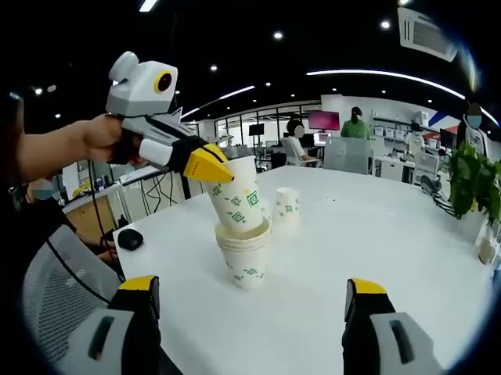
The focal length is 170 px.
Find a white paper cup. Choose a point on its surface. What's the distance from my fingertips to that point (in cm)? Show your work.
Where the fingertips would meet: at (264, 268), depth ≈ 12.8 cm
White paper cup: at (287, 210), depth ≈ 38.2 cm
Forward = object depth - fingertip depth = 38.2 - 12.8 = 25.4 cm
Right of the fingertips ≈ 7.4 cm
Down from the fingertips ≈ -3.3 cm
Total distance = √(forward² + right² + down²) = √(25.4² + 7.4² + (-3.3)²) = 26.7 cm
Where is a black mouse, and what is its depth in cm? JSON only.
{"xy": [129, 237], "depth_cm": 33.9}
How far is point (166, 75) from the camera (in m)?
0.121
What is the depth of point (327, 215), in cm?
43.3
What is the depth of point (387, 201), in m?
0.472
